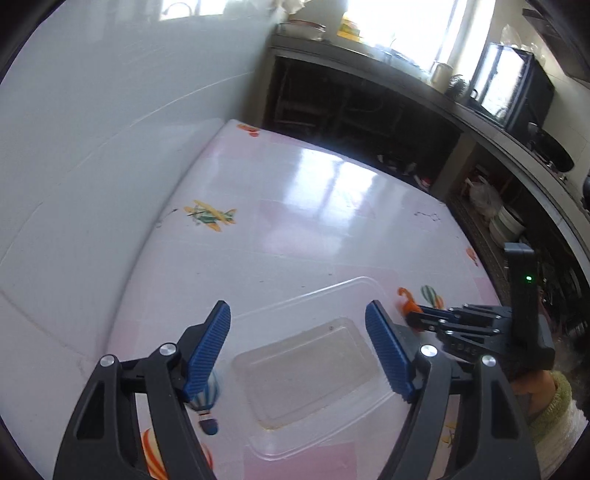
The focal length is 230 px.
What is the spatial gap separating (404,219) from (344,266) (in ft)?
0.640

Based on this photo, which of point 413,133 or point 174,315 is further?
point 413,133

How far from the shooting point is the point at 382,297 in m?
0.260

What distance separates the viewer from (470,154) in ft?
2.463

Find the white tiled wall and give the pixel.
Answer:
[92, 155]

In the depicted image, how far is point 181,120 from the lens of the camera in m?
0.276

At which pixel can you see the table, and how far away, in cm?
(302,207), 33.6 cm

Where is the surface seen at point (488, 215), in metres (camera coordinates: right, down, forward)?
(0.896, -0.156, 0.761)

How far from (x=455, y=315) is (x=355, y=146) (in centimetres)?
135.3

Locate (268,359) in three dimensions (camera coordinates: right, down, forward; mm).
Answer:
(-24, 99, 185)

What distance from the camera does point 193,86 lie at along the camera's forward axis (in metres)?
0.267

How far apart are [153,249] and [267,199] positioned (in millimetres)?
175

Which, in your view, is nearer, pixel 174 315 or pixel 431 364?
pixel 431 364

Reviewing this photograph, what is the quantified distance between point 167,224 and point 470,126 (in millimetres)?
1173

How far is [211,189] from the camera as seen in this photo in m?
0.314

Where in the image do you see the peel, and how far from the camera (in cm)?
(404,295), 26.9 cm

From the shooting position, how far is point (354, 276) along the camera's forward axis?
272 mm

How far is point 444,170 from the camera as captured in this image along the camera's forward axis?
0.937 metres

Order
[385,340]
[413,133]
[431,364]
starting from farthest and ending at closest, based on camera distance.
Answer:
[413,133]
[385,340]
[431,364]

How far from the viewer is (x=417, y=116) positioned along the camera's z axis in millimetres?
1074
